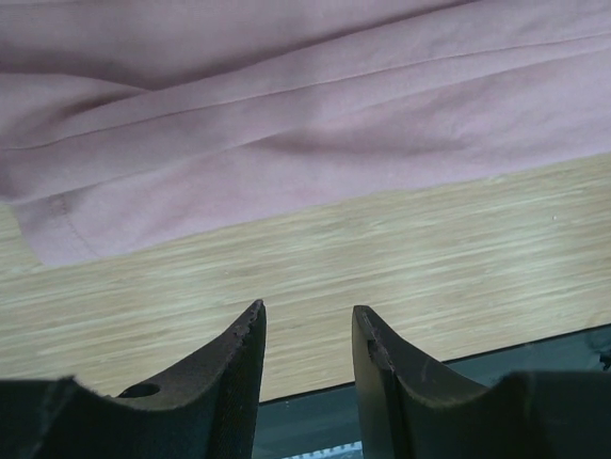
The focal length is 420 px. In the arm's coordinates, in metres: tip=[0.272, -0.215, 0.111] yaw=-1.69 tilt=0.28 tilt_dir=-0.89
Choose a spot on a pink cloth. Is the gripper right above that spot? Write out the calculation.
Pink cloth: pixel (145, 123)
Spot straight below the gripper: (279, 190)
Error right in the image ≈ -0.055 m
Error up in the image ≈ 0.044 m
Image right, in the arm's axes = (cos(yaw), sin(yaw)) = (cos(-1.69), sin(-1.69)) = (-0.119, -0.993)
Image up, in the arm's axes = (-sin(yaw), cos(yaw)) = (0.993, -0.119)
Move = error right × image right + error up × image up = -0.055 × (-0.119, -0.993) + 0.044 × (0.993, -0.119) = (0.050, 0.049) m
New position = tip + move = (0.272, -0.215) + (0.050, 0.049) = (0.322, -0.166) m
Distance to move = √(0.050² + 0.049²) = 0.070 m
Lined up (within 0.02 m)? 0.070 ≥ 0.02, so no
